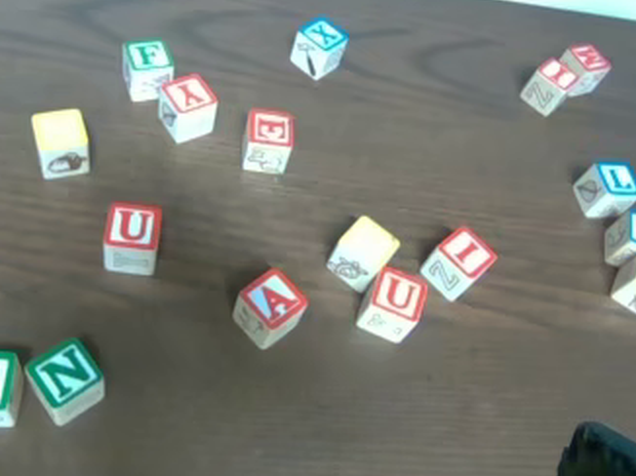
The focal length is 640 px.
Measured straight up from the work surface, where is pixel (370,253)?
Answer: 1.2 inches
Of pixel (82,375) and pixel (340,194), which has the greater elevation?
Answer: pixel (82,375)
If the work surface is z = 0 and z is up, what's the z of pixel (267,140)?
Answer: 1.2 inches
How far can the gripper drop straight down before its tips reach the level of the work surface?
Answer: 10.0 inches
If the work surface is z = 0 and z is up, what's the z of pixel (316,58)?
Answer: 0.8 inches
